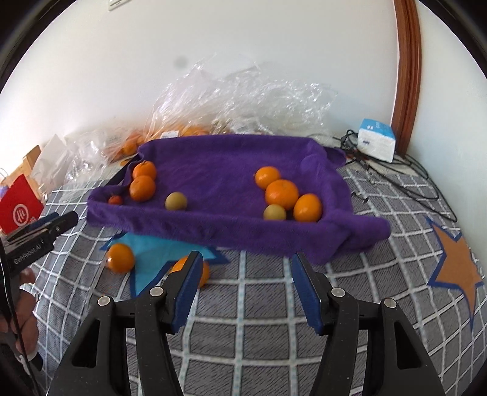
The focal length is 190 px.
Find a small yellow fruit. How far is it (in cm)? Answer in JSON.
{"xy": [274, 212], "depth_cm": 19.6}
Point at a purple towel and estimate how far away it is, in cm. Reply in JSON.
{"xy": [213, 171], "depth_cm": 29.6}
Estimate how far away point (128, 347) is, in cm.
10.7
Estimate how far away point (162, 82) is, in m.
0.379
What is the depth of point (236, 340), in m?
0.122
